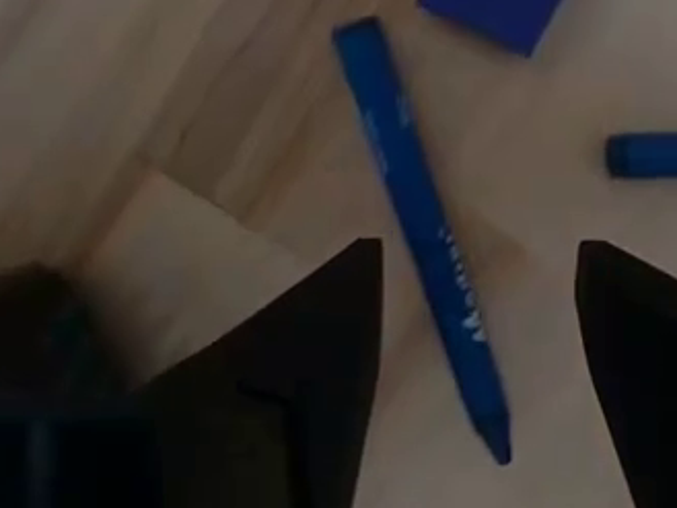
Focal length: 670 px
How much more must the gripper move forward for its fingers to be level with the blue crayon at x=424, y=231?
10 mm
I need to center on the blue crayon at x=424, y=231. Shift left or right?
left
